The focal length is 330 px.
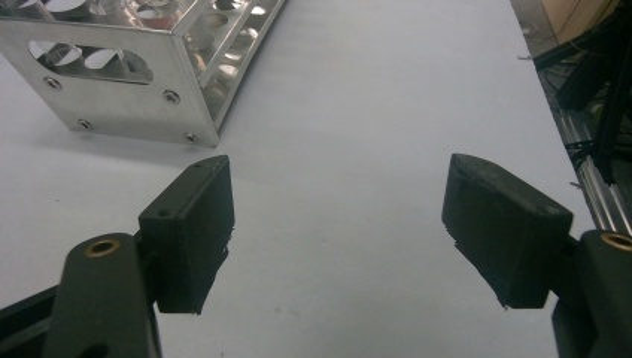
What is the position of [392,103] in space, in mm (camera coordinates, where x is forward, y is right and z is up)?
(217, 52, 50)

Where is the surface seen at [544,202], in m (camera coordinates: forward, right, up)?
(0.071, 0.051, -0.005)

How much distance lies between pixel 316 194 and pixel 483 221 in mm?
100

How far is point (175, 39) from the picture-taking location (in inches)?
5.51

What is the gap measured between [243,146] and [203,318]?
9.8 centimetres

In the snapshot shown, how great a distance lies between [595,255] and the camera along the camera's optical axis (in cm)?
6.1

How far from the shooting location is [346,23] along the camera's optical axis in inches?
11.19

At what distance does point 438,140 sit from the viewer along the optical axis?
194 mm

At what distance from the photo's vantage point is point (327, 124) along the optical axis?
0.674ft

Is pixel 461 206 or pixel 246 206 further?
pixel 246 206

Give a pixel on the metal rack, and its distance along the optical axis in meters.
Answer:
[140, 67], 0.161 meters

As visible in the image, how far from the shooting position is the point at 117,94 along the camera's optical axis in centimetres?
17.3

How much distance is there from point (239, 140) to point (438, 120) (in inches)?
4.96

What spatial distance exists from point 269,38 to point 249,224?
17.8 cm

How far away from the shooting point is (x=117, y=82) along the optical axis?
0.543 feet

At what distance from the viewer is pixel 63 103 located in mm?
188

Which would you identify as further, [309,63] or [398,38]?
[398,38]

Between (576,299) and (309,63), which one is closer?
(576,299)
